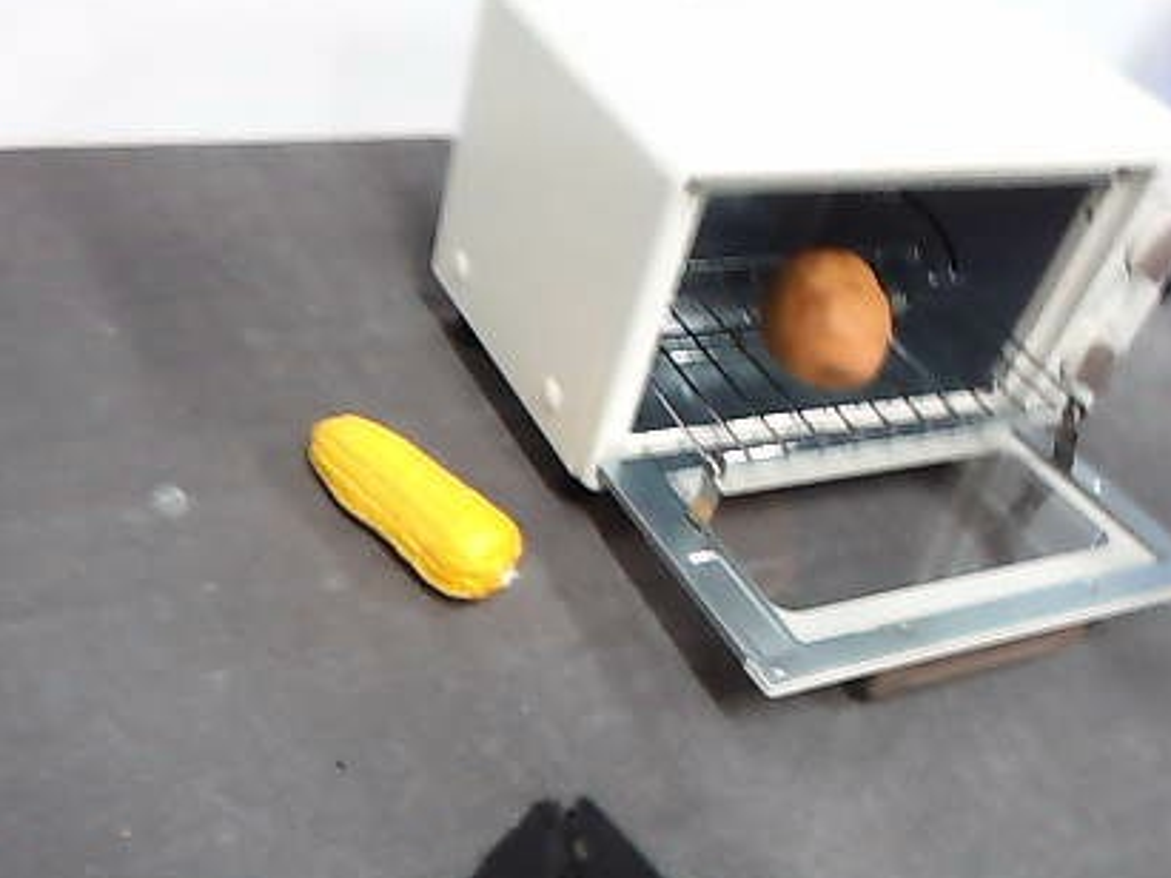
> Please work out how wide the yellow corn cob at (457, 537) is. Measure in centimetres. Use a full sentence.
Measured across, the yellow corn cob at (457, 537) comes to 4.4 cm.
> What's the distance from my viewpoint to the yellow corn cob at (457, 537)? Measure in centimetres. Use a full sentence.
The distance from the camera to the yellow corn cob at (457, 537) is 57.9 cm.
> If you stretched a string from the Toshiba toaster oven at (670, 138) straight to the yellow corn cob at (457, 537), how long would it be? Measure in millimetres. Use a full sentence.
The yellow corn cob at (457, 537) lies at a distance from the Toshiba toaster oven at (670, 138) of about 193 mm.
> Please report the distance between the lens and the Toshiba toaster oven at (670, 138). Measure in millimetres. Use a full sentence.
The Toshiba toaster oven at (670, 138) has a depth from the camera of 538 mm.
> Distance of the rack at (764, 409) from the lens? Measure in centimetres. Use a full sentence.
The rack at (764, 409) lies at roughly 72.9 cm from the camera.
